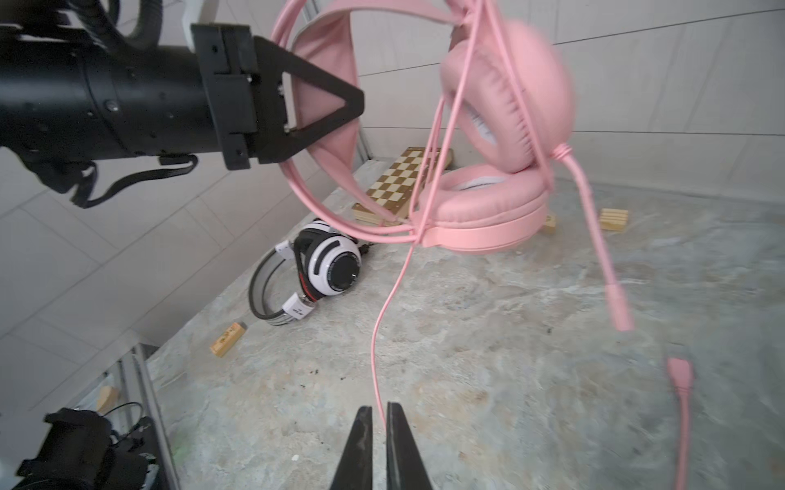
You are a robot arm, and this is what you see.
Which arrow key, left or right, moves a cursor on this image from the white-and-black plastic headset at <323, 252> toward the pink headset at <481, 208>? Right
Suppose the pink headset at <481, 208> slid a tiny bit left within the picture. Would its on-screen distance from the white-and-black plastic headset at <323, 252> grow? No
With two side-by-side cameras at this spot, which would have the bigger pixel offset between views: the pink headset at <481, 208> or the white-and-black plastic headset at <323, 252>? The pink headset
